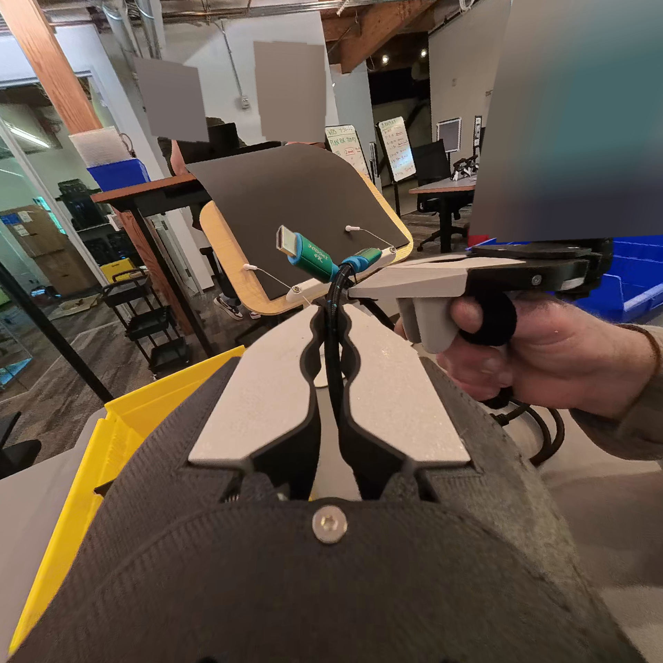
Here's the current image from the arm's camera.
Measured from the camera, the blue bin at (638, 272) is 0.5 m away.
Taking depth into account, the spot at (436, 171) and the blue bin at (638, 272) are 2.9 m apart.
The distance from the camera to the black mat at (305, 201) is 0.5 m.
The distance from the camera to the spot at (53, 291) is 4.7 m.
The distance of the spot at (616, 326) from the black mat at (305, 201) is about 0.5 m.
